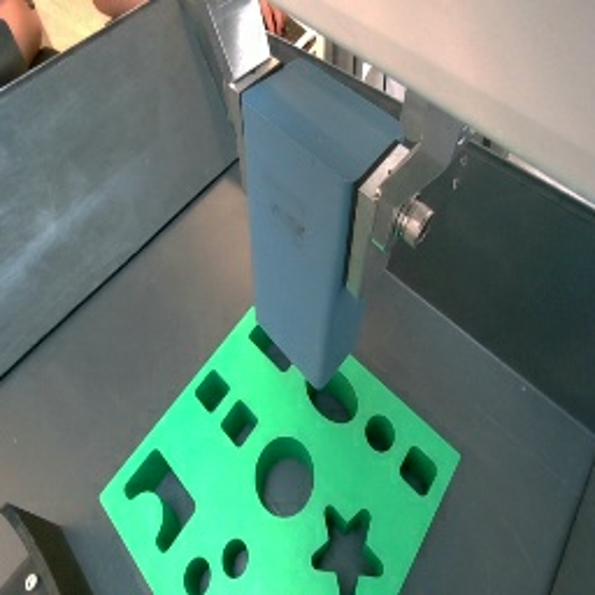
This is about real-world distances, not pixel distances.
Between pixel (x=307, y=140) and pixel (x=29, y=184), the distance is 0.483 meters.
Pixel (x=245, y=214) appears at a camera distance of 0.537 meters.
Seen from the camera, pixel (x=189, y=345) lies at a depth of 0.445 meters.
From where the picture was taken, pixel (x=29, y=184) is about 0.457 meters away.
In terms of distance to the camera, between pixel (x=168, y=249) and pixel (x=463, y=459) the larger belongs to pixel (x=168, y=249).
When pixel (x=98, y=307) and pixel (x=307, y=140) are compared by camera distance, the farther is pixel (x=98, y=307).
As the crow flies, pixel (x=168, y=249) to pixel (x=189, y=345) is 0.128 meters.
